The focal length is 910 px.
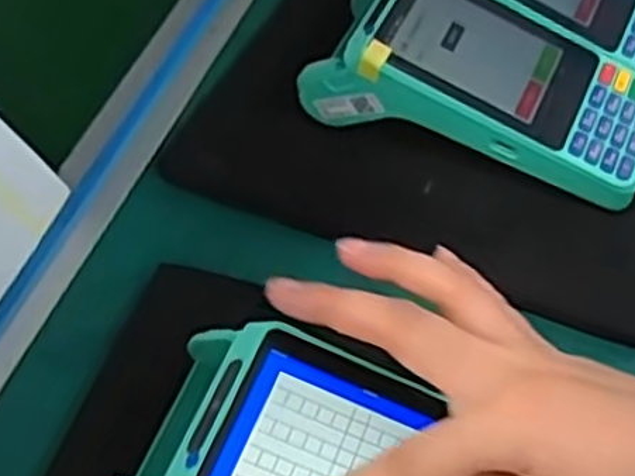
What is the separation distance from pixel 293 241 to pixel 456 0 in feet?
0.463

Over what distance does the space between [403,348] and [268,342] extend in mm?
55

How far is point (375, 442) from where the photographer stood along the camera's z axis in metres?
0.326

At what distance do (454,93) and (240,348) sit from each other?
6.23 inches

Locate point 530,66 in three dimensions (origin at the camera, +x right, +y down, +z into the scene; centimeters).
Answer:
(10.2, -8.2, 42.9)

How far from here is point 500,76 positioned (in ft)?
1.389

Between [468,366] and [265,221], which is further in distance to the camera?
[265,221]

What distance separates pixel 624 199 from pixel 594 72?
68 millimetres

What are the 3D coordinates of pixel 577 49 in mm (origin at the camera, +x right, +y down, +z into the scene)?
(129, -93, 439)

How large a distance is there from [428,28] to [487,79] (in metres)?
0.038

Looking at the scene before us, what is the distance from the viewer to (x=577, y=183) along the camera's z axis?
415 millimetres

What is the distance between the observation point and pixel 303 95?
1.496ft

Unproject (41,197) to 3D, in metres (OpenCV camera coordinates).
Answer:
(-0.127, -0.019, 0.458)

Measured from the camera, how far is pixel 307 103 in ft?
1.501

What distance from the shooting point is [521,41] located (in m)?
0.437

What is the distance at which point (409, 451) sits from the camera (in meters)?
0.292

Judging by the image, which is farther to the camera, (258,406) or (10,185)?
(10,185)

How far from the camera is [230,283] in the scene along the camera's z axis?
427mm

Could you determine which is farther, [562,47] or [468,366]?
[562,47]

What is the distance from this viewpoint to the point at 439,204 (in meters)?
0.441

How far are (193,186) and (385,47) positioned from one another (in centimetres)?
11.9
